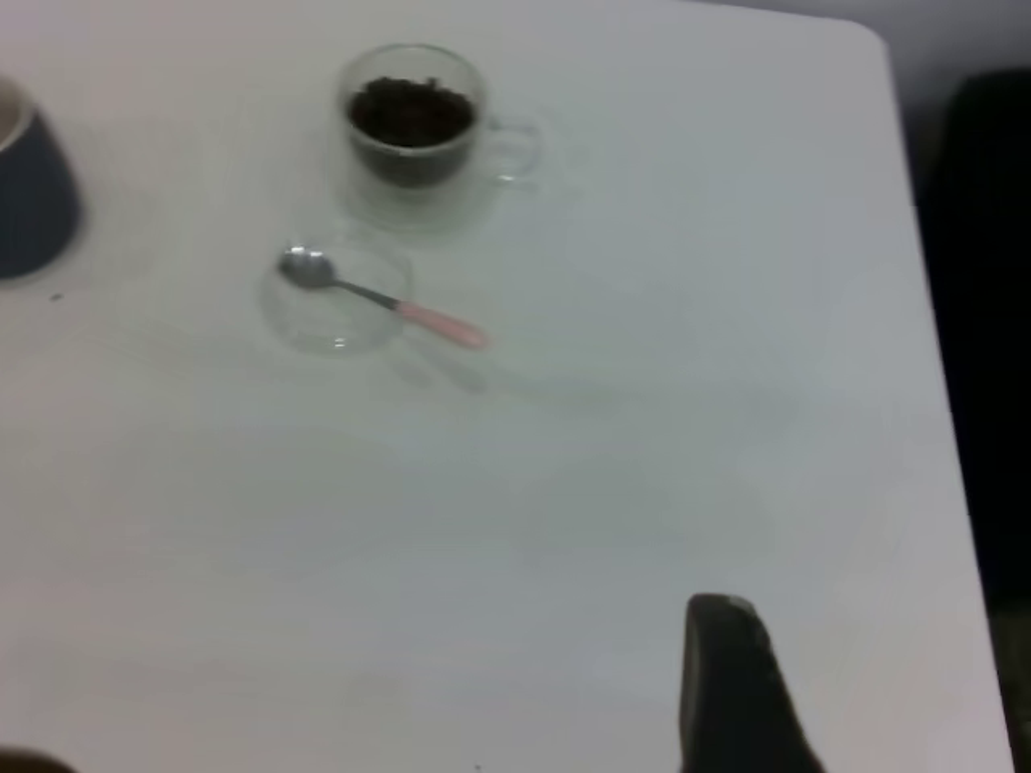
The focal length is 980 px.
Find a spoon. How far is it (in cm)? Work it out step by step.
Location: (306, 266)
Edges: (281, 259), (481, 330)
Size in the image = sqrt((481 - 281)^2 + (330 - 259)^2) = 212 px
True size: about 12.4 cm
Distance = focal length * true size / size in the image = 980 * 12.4 / 212 = 57.3 cm
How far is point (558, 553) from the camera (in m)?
0.491
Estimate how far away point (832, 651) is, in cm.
47.6
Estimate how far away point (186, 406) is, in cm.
51.7
